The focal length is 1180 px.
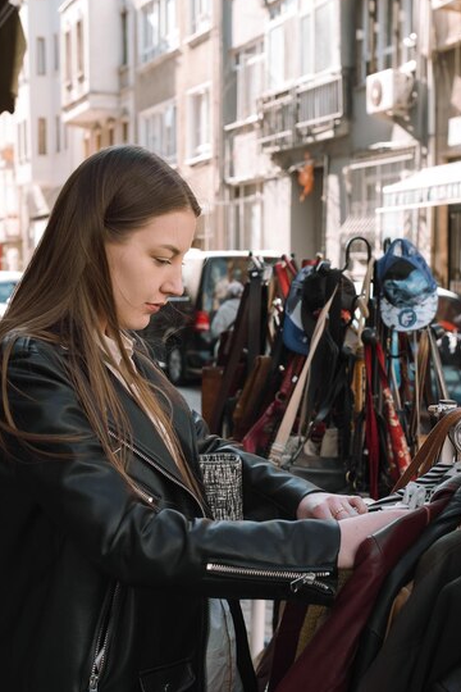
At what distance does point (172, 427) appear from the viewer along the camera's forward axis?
6.86 feet

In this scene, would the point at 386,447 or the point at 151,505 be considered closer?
the point at 151,505

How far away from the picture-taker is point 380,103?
822 inches

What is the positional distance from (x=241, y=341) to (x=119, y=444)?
4.04 metres

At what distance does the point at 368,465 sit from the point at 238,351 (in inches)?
39.1

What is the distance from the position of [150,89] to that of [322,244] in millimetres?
11544

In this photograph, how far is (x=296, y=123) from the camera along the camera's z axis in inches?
979

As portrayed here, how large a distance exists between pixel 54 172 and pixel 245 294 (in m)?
40.4

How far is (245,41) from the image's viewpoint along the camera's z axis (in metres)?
28.1

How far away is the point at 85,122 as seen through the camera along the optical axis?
3954cm

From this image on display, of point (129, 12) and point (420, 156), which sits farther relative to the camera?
point (129, 12)

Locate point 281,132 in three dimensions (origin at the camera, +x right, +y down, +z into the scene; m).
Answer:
(1.09, -4.59, 25.54)

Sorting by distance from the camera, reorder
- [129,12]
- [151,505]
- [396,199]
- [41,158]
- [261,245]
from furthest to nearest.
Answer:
[41,158], [129,12], [261,245], [396,199], [151,505]

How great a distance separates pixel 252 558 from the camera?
181 cm

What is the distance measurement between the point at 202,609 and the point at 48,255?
2.19 feet

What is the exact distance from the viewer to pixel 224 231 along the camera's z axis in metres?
29.3

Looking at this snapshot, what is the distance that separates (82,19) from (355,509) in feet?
122

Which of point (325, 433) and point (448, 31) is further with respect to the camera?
point (448, 31)

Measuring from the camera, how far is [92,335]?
1.98 m

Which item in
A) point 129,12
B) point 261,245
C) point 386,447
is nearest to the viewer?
point 386,447

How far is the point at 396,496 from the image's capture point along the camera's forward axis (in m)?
2.22

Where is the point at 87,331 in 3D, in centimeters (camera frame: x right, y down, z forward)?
(-24, -2, 198)

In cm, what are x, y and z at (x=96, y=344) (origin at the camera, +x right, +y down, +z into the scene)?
(-22, 0, 198)
